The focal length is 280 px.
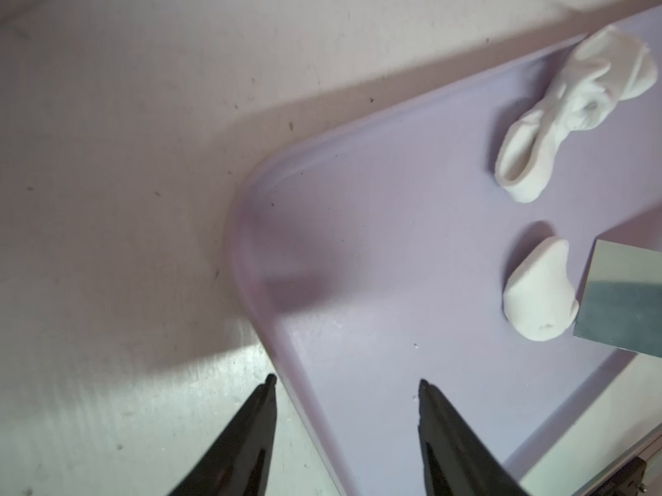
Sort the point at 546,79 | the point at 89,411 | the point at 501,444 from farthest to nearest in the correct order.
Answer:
1. the point at 501,444
2. the point at 546,79
3. the point at 89,411

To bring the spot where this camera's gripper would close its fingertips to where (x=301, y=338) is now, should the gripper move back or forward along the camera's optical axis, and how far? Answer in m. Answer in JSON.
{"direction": "forward", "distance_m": 0.028}

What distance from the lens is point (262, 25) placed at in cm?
9.1

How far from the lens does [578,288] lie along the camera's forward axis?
0.649ft

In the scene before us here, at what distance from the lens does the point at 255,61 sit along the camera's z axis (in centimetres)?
9.3

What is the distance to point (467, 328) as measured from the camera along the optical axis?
16.0 cm

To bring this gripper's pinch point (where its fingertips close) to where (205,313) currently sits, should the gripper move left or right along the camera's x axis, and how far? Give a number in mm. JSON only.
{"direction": "left", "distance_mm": 52}

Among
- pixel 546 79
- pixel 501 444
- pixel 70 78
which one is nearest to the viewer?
pixel 70 78

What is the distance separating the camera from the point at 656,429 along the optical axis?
37.5cm

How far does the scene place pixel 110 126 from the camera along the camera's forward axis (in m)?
0.084

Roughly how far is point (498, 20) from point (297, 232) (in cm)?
12.8

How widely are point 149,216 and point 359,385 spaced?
11.5cm

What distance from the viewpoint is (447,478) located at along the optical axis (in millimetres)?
73

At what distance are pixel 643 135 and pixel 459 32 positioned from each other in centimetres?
18.5

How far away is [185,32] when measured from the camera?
0.280 ft

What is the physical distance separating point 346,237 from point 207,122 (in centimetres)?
6.5

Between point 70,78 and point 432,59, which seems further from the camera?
point 432,59

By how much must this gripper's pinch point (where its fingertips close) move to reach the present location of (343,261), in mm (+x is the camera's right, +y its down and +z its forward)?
(1, -44, 27)

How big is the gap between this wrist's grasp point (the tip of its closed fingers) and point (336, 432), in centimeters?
6.1

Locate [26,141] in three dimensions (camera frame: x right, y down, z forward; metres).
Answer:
(-0.082, -0.027, 0.079)

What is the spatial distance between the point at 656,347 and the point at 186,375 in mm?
313

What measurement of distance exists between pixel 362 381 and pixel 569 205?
167mm

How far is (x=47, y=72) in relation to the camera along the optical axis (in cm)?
7.7

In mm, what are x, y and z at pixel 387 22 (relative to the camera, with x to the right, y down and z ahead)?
(22, -81, 104)

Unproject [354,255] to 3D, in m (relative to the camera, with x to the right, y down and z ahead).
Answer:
(0.011, 0.003, 0.123)

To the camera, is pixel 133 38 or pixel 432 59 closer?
pixel 133 38
